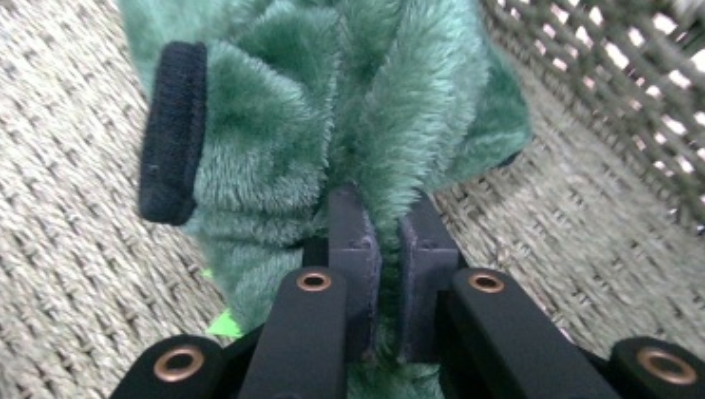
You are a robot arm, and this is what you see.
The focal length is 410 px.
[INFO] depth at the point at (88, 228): 17.4 cm
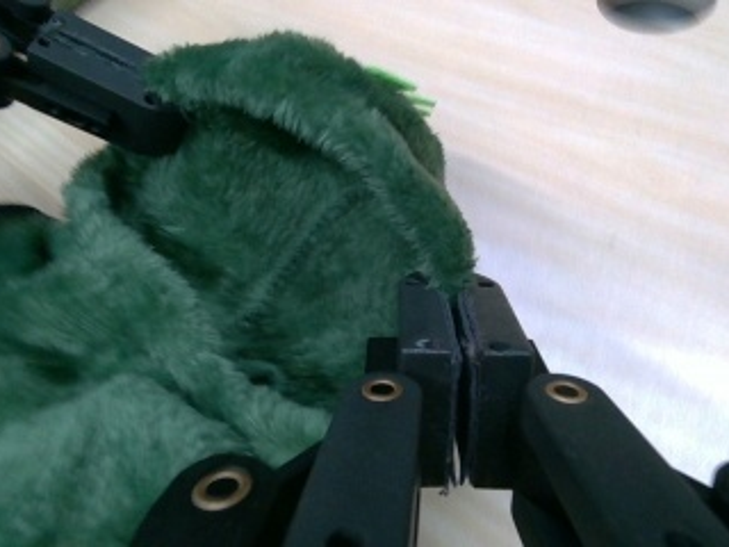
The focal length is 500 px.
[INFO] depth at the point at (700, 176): 16.7 cm
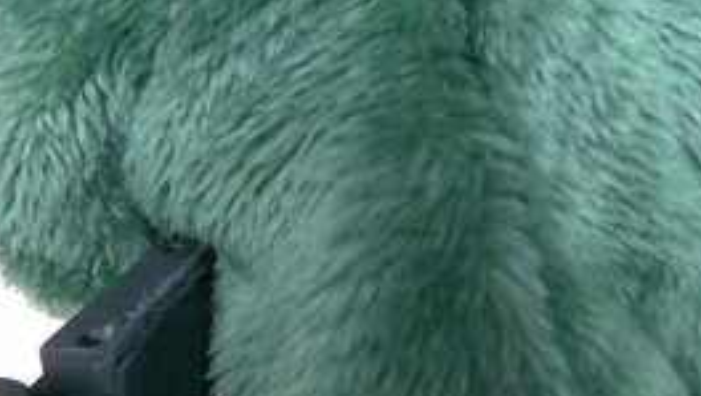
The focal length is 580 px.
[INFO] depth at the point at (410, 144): 7.3 cm
